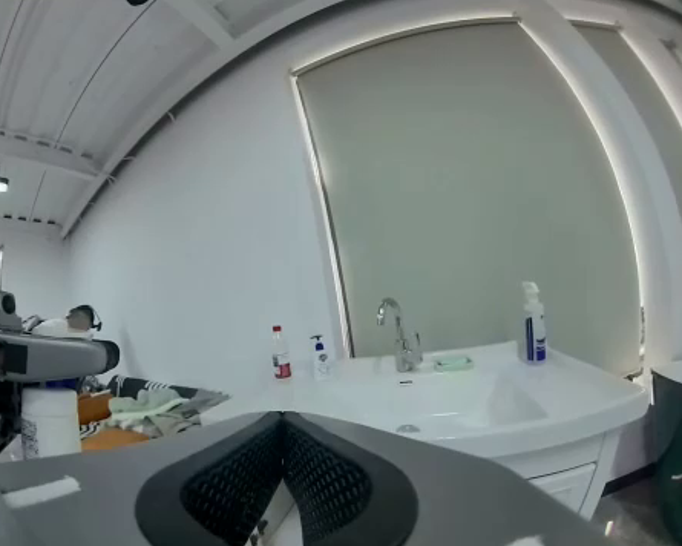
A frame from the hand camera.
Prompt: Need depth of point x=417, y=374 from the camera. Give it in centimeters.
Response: Its depth is about 72.9 cm.

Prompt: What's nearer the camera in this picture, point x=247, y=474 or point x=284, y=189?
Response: It looks like point x=247, y=474 is nearer.

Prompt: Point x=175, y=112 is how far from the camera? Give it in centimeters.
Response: It's about 137.4 cm away.

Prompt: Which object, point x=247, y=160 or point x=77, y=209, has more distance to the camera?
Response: Point x=77, y=209 lies farther out.

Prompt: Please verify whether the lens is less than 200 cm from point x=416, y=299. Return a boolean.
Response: True

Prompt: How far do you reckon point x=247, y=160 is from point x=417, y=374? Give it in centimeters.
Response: My estimate is 126.5 cm.

